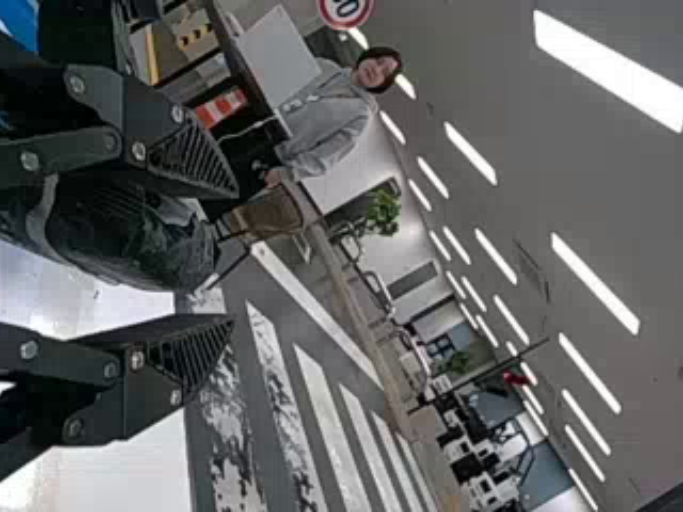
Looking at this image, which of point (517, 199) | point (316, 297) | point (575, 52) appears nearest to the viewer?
point (575, 52)

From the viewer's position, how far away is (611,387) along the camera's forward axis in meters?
5.45

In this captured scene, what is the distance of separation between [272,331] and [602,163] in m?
2.76

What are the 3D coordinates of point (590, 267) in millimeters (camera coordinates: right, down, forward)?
(2373, 113, 4214)

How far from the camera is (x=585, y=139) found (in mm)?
3236

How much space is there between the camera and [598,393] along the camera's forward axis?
6045 millimetres

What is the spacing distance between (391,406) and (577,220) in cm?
405.1

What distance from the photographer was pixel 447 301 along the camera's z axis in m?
9.22

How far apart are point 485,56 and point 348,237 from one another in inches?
219.28

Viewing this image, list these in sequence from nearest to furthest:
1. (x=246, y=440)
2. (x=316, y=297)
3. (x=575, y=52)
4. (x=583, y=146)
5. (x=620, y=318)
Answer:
(x=246, y=440), (x=575, y=52), (x=583, y=146), (x=620, y=318), (x=316, y=297)

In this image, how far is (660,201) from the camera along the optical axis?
2.75m

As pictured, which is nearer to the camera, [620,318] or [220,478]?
[220,478]

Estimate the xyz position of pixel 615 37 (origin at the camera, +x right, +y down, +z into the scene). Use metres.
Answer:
(1.549, -1.239, 2.464)

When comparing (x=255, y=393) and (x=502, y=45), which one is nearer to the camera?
(x=255, y=393)

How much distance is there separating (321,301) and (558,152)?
3.60m

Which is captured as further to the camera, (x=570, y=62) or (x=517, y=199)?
(x=517, y=199)

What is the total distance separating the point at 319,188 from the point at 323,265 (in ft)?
7.72

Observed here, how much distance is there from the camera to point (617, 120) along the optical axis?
277.8 cm

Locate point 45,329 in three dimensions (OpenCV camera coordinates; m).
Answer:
(-0.274, 0.069, 0.456)

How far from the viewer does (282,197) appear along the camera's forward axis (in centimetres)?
274.7

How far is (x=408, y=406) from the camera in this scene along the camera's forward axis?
7163mm

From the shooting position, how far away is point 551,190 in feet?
13.70

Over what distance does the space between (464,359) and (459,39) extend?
6296 millimetres
